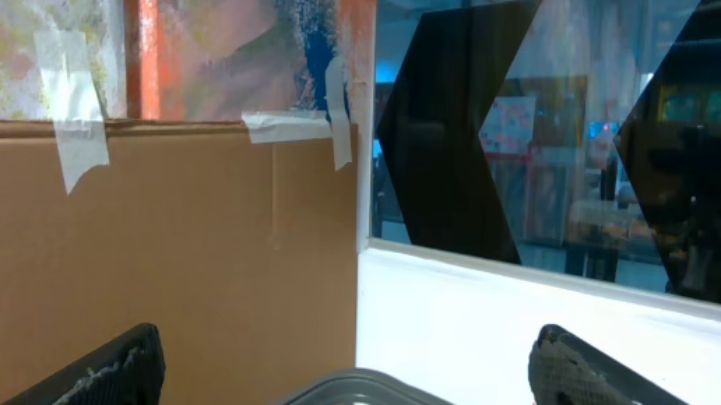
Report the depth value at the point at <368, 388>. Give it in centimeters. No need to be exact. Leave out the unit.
61
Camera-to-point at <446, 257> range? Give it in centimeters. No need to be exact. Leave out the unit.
83
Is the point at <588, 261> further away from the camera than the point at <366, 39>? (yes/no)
no
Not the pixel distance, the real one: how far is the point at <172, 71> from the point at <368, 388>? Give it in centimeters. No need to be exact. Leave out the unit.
48
